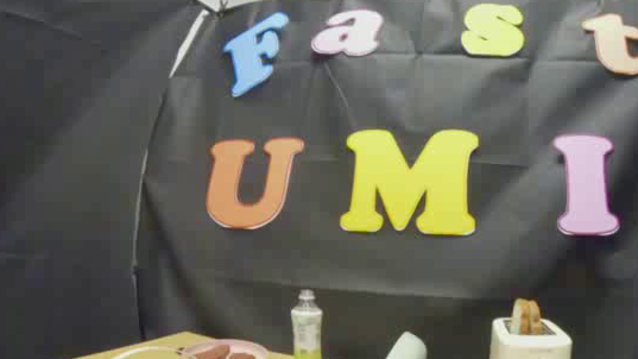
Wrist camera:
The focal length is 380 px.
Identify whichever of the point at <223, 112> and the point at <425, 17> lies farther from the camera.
point at <223, 112>
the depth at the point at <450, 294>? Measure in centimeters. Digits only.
78.8
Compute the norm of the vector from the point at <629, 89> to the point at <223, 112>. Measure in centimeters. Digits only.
115.6
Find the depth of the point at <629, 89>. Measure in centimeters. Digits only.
73.9
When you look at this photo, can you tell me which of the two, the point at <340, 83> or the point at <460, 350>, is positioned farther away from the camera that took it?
point at <340, 83>
